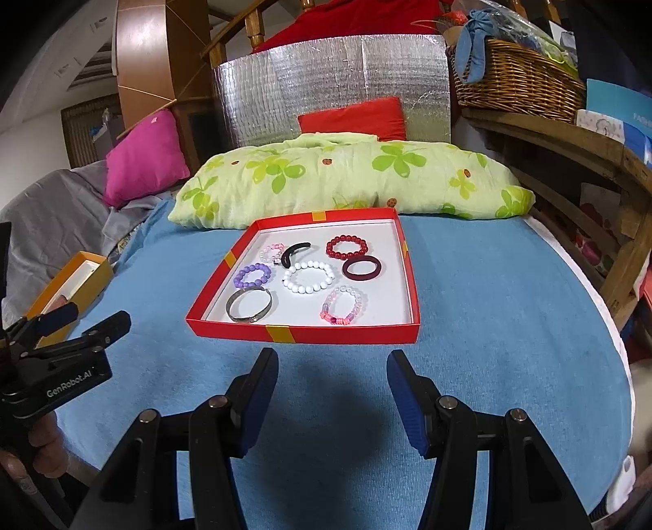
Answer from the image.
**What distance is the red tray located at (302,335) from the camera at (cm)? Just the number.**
24.7

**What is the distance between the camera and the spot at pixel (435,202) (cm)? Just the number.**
41.5

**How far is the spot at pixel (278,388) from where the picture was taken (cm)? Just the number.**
22.2

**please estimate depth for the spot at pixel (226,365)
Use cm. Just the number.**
24.8

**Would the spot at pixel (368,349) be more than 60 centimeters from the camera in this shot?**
nope

